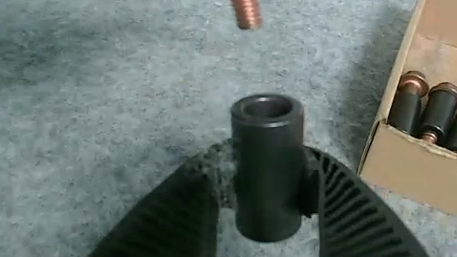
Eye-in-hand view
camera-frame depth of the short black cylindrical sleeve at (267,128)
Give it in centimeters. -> 10.0
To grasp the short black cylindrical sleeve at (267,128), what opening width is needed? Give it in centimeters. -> 1.8
